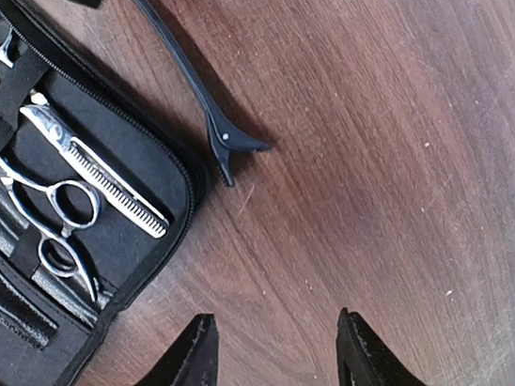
### Someone directly in front of the camera, looking back at it, wants to face the scissors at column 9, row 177. Should they turn right or left?
right

### In standard image pixel coordinates, would the check x(the thin black clip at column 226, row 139) < x(the black pouch) pass?
no

### For an arm entering from the left edge of the camera's view, which of the scissors or the thin black clip is first in line?
the scissors

### Which thirds line would the black pouch have to cross the centre of the frame to reach: right or left?
right

